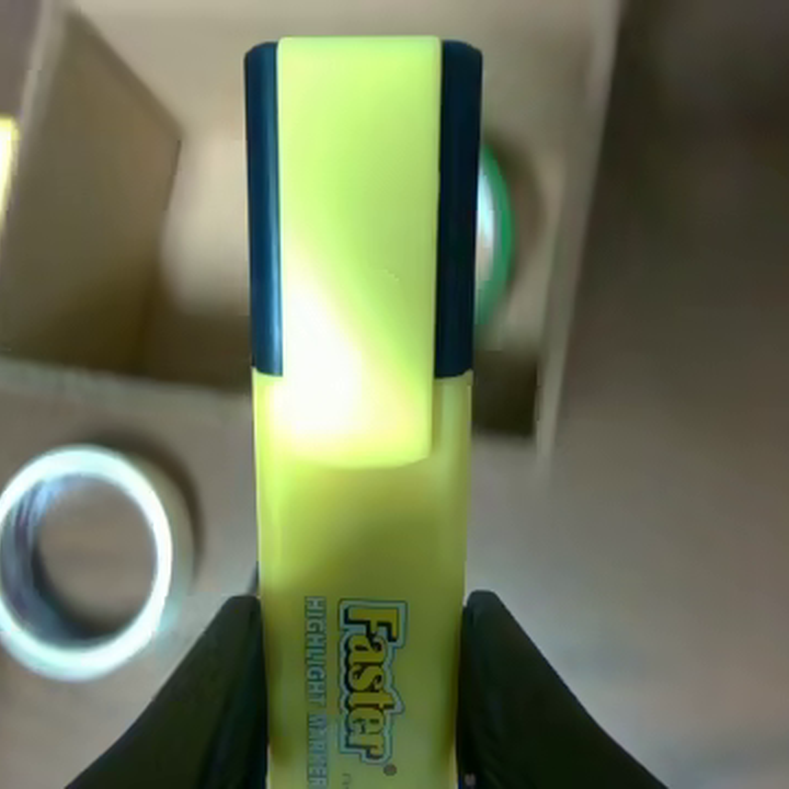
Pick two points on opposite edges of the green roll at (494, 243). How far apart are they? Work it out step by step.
Real size ≈ 7.0 cm
Edge pixels: (493, 323), (497, 157)
Apparent size = sqrt((497 - 493)^2 + (323 - 157)^2) = 166 px
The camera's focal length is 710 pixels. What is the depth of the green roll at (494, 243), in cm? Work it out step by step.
Distance from the camera = focal length * real size / apparent size = 710 * 7.0 / 166 = 29.9 cm
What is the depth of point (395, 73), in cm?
7.0
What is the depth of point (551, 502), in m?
0.286
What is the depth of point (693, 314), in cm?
28.4
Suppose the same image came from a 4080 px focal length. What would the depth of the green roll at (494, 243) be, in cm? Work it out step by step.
Distance from the camera = focal length * real size / apparent size = 4080 * 7.0 / 166 = 172.0 cm
